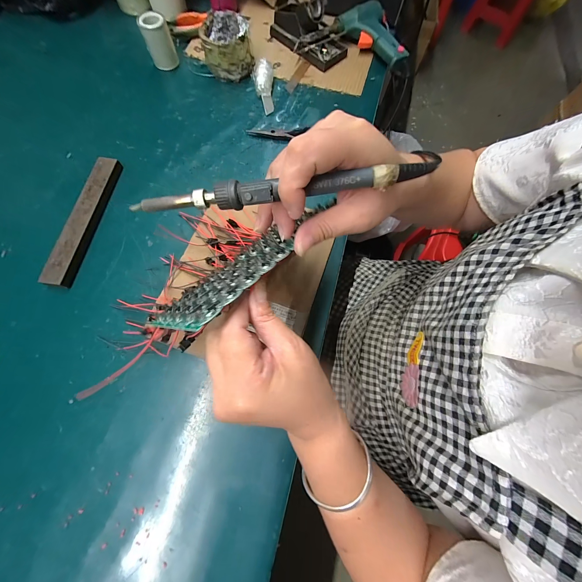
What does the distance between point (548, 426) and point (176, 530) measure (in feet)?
1.080

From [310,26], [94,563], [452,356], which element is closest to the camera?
[452,356]

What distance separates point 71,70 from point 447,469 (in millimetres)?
848

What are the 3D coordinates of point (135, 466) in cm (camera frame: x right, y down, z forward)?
(-16.8, 18.9, 26.9)

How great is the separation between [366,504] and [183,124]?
58.1 cm

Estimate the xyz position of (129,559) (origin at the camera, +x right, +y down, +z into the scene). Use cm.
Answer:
(-16.0, 26.5, 24.6)

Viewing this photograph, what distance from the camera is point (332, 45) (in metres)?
0.498

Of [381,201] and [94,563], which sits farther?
[94,563]

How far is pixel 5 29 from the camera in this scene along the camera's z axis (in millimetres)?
517

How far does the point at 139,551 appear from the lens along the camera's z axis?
0.248 m

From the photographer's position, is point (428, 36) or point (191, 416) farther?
point (428, 36)

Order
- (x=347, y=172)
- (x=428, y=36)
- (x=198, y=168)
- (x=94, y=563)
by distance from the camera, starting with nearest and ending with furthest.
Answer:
1. (x=347, y=172)
2. (x=94, y=563)
3. (x=198, y=168)
4. (x=428, y=36)

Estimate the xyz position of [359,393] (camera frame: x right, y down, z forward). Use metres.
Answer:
(0.094, 0.140, 0.340)

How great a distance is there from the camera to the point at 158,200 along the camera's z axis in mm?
173

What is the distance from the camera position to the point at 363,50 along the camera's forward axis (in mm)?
498

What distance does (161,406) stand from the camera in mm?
289

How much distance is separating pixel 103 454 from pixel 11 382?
0.491 feet

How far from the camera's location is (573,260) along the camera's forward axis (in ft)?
0.506

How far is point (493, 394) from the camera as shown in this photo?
15.8 centimetres

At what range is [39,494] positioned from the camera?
26.3 cm

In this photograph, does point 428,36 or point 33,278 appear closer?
point 33,278

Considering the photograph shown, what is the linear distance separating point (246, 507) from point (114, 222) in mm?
405

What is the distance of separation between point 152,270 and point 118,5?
2.081 ft
